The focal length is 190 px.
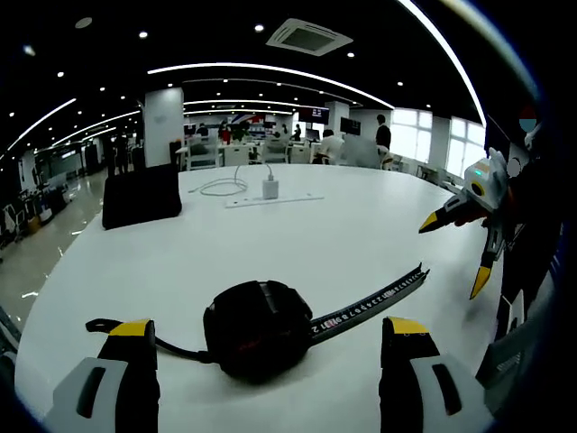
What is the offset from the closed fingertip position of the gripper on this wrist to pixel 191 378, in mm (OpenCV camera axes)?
(-83, 80, 8)

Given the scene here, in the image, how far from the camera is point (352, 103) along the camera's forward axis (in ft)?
17.512

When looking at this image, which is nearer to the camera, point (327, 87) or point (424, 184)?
point (424, 184)

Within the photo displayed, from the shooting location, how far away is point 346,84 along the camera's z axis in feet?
11.786

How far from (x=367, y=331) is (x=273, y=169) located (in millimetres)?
898

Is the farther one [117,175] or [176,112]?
[176,112]

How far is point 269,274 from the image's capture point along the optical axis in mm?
264

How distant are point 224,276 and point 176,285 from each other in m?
0.072

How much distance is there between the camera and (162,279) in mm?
238

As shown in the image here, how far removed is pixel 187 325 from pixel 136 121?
6.411 metres

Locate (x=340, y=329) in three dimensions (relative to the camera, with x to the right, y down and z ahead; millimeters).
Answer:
(68, 109, 179)

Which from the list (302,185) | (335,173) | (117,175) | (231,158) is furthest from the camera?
(231,158)

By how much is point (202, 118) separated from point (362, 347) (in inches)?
260.92

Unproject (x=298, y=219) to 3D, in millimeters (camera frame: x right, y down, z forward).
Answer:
(49, -20, 428)

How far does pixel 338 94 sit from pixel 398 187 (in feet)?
17.634

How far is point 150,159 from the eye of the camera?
14.466 ft

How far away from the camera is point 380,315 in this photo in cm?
19.5

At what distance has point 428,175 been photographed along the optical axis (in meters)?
3.221

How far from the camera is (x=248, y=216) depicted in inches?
17.10

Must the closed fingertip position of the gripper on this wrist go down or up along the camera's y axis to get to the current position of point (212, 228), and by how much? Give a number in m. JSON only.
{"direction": "up", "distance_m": 0.058}

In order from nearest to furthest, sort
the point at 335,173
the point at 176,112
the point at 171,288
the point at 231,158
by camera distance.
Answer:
the point at 171,288 → the point at 335,173 → the point at 231,158 → the point at 176,112

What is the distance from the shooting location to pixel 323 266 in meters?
0.284

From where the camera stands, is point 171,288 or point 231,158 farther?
point 231,158

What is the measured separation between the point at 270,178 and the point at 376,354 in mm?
470

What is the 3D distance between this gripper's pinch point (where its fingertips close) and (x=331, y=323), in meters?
0.096

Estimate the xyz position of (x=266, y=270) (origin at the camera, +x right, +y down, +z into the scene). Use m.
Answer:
(-0.015, 0.060, 0.273)

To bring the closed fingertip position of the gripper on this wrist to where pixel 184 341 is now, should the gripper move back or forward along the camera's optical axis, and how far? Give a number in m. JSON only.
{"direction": "forward", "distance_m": 0.044}
